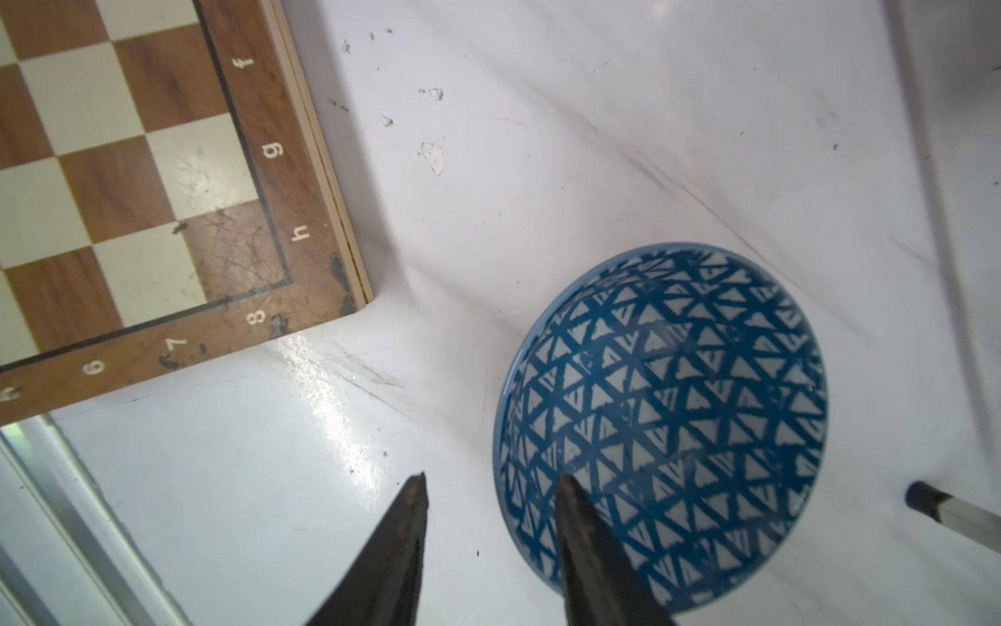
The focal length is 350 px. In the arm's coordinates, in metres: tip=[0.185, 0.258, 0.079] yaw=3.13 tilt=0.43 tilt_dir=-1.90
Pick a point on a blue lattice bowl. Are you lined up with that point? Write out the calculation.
Blue lattice bowl: pixel (665, 394)
Where the gripper would land: (462, 404)
Offset right in the image ≈ 0.091 m
Offset up in the image ≈ 0.004 m
Image right, in the arm's axes = (cos(yaw), sin(yaw)) = (cos(3.13), sin(3.13)) = (-1.000, 0.012)
Image up, in the arm's axes = (-sin(yaw), cos(yaw)) = (-0.012, -1.000)
Move = offset right · image right + offset up · image up = 0.091 · (-1.000, 0.012) + 0.004 · (-0.012, -1.000) = (-0.091, -0.003) m
Goal = tip + move = (0.185, 0.258) + (-0.091, -0.003) = (0.094, 0.255) m
Distance to move = √((-0.091)² + (-0.003)²) = 0.091 m
Lined up (within 0.02 m)? 0.091 ≥ 0.02, so no
